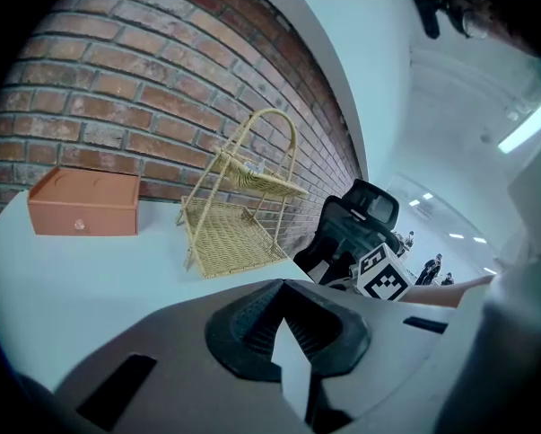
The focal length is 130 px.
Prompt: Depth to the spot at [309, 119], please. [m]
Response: That's 0.519m.

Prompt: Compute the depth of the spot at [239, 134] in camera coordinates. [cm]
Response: Its depth is about 39.3cm.

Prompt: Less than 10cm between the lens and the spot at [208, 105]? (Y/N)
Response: N

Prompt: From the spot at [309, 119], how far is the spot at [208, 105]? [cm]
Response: Just about 44.3cm.

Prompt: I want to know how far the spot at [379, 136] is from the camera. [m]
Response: Around 0.834m.

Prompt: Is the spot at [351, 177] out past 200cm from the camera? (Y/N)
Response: N

